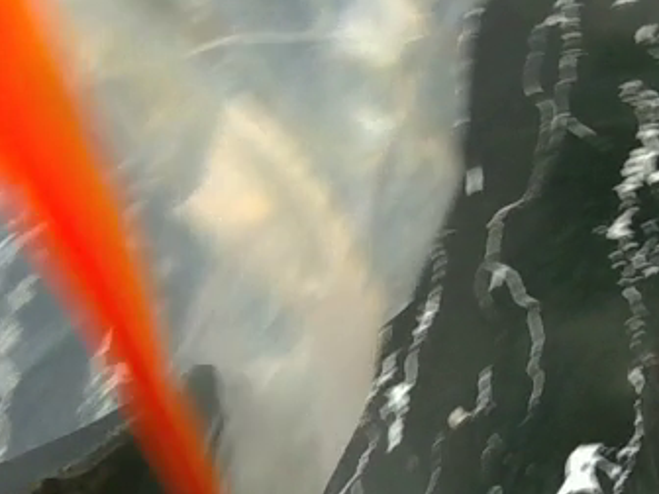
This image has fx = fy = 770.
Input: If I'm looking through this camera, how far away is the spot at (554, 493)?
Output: 26.5 centimetres.
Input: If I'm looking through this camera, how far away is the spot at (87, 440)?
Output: 10.9 centimetres.
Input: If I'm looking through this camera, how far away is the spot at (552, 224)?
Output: 28.2 centimetres.
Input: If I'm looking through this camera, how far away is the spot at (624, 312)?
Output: 25.7 centimetres.
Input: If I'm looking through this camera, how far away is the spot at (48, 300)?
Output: 53.1 centimetres.
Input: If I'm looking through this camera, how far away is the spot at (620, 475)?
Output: 24.9 centimetres.
